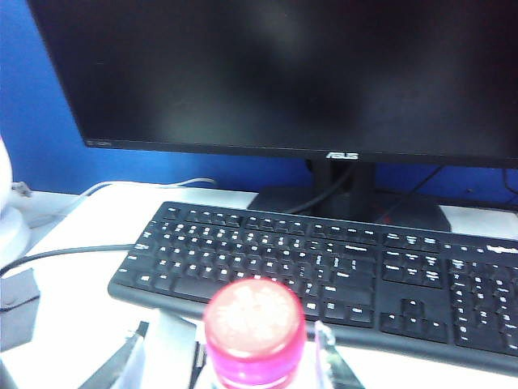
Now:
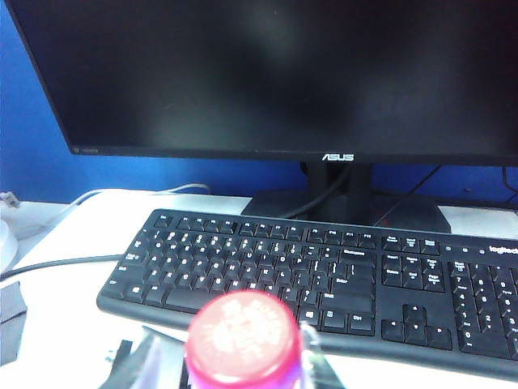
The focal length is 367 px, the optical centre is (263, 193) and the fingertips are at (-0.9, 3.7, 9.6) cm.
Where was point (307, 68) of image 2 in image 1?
[313, 68]
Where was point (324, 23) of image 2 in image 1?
[331, 24]
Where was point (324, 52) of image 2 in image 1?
[330, 53]
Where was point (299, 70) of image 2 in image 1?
[305, 70]
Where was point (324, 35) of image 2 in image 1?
[331, 36]
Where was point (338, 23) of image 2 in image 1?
[345, 24]
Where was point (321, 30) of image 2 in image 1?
[328, 31]
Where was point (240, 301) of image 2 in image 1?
[252, 287]
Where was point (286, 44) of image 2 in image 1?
[293, 44]
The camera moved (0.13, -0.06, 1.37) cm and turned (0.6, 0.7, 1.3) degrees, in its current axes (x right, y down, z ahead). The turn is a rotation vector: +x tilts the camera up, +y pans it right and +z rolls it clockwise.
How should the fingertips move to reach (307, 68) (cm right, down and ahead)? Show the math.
Match in image 1: (313, 68)
Lens distortion: small
Corrected for the turn = (313, 68) rotated by (-0.6, -0.7, -1.3) degrees = (305, 71)
Parallax in y = 71 − 68 = 3 px, too small to triangulate
Depth ≈ 31.8 cm
Right of the camera = (x − centre x) × depth ÷ focal length = (307 − 263) × 31.8 ÷ 367 = 3.8 cm
Down from the camera = (y − centre y) × depth ÷ focal length = (68 − 193) × 31.8 ÷ 367 = -10.8 cm
From the fingertips = (right, down, depth) − fingertips = (3.8, -10.8, 31.8) − (-0.9, 3.7, 9.6) = (4.7, -14.5, 22.2) cm
Would closing now pinch that exact spot? no
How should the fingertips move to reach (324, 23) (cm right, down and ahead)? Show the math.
Match in image 1: (331, 24)
Lens distortion: small
Corrected for the turn = (331, 24) rotated by (-0.6, -0.7, -1.3) degrees = (322, 28)
Parallax in y = 28 − 23 = 5 px, too small to triangulate
Depth ≈ 29.5 cm
Right of the camera = (x − centre x) × depth ÷ focal length = (324 − 263) × 29.5 ÷ 367 = 4.9 cm
Down from the camera = (y − centre y) × depth ÷ focal length = (23 − 193) × 29.5 ÷ 367 = -13.7 cm
From the fingertips = (right, down, depth) − fingertips = (4.9, -13.7, 29.5) − (-0.9, 3.7, 9.6) = (5.8, -17.4, 19.9) cm
Would closing now pinch that exact spot? no
